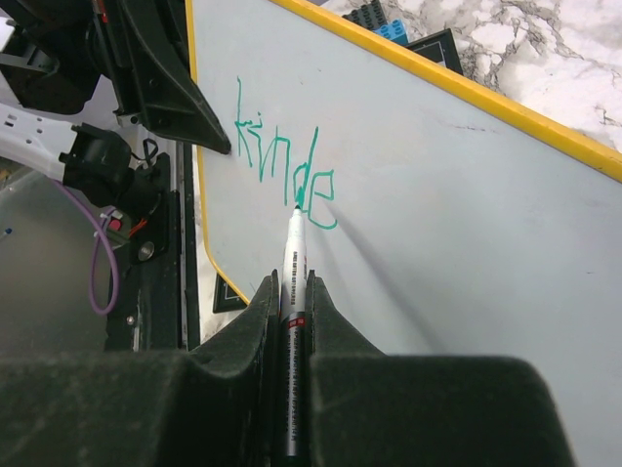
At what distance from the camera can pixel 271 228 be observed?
28.2cm

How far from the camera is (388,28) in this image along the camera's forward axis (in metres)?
0.507

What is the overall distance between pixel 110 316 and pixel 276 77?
0.467 meters

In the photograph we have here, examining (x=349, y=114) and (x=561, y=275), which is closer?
(x=561, y=275)

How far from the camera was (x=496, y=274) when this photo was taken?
0.164 metres

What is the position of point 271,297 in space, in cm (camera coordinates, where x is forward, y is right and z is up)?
(11.9, -1.2, -2.0)

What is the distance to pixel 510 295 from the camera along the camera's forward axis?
16.3 cm

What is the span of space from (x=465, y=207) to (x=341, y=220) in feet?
0.254

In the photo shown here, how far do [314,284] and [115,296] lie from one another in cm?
45.0

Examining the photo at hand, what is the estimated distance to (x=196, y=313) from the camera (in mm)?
483

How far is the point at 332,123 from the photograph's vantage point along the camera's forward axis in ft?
0.644

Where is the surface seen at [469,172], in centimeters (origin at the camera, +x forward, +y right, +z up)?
(15.4, 6.4, 2.5)

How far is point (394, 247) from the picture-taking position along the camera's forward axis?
0.657 ft

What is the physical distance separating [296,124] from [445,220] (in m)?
0.099

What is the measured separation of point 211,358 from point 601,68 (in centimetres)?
48.6

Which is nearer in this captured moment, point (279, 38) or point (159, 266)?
point (279, 38)

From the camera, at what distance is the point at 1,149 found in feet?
1.476

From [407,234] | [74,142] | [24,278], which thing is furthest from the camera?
[24,278]

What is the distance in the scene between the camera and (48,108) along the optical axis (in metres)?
0.374

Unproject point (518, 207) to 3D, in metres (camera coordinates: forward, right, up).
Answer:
(0.145, 0.079, 0.010)

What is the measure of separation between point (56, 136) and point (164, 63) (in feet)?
0.959

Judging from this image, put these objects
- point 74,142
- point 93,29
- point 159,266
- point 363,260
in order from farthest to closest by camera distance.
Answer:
point 159,266, point 74,142, point 93,29, point 363,260

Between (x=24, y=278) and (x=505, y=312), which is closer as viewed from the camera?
(x=505, y=312)
